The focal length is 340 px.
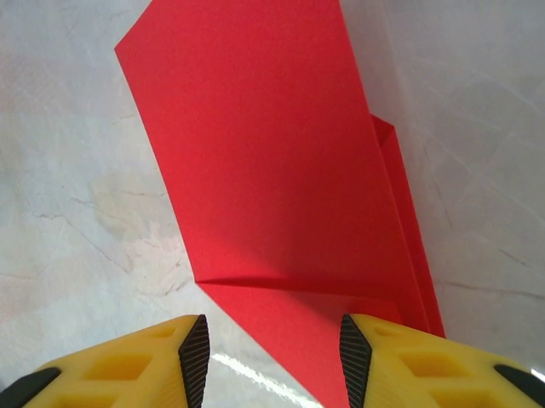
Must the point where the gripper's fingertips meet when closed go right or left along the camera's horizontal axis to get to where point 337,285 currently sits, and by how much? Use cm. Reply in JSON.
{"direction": "right", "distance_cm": 1.9}

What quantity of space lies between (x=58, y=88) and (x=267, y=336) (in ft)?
0.525

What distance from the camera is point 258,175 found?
0.349 feet

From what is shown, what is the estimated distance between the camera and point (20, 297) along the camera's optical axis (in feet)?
0.803

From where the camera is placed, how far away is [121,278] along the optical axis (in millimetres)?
173

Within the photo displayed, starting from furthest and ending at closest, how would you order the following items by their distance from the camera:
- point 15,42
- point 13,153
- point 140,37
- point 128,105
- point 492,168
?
point 13,153, point 15,42, point 128,105, point 140,37, point 492,168

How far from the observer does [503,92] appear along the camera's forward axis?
3.06 inches

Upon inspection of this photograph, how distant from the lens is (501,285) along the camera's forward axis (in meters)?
0.085

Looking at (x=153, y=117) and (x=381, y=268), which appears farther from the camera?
(x=153, y=117)

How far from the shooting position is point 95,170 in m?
0.167

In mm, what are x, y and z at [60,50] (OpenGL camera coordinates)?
(-102, 76, -163)

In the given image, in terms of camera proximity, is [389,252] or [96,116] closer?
[389,252]

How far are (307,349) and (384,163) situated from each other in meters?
0.067

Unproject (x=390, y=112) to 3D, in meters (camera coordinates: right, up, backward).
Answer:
(0.033, 0.025, -0.091)

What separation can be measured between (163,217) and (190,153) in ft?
0.125

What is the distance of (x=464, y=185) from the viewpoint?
85 mm

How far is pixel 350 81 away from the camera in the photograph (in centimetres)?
8.2

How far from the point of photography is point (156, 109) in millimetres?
129

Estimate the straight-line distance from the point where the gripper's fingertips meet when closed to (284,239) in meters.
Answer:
0.028

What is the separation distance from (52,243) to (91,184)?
0.209ft

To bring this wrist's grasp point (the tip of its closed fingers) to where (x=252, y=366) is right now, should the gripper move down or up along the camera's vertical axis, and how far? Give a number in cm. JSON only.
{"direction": "down", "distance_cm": 3.1}

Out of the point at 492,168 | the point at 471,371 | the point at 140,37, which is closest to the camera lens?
the point at 471,371

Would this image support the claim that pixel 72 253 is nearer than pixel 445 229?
No

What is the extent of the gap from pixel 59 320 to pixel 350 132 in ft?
0.752

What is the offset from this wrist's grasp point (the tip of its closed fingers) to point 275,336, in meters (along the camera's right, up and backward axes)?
(0.001, -0.013, -0.029)

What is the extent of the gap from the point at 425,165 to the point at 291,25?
0.051m

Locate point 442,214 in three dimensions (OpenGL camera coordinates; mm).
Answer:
(47, -3, -89)
